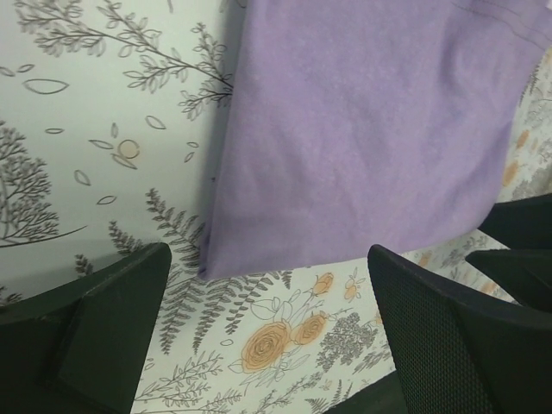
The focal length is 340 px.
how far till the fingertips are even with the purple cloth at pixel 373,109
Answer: 7.6 centimetres
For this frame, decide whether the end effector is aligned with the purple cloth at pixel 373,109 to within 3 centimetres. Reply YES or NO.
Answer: NO
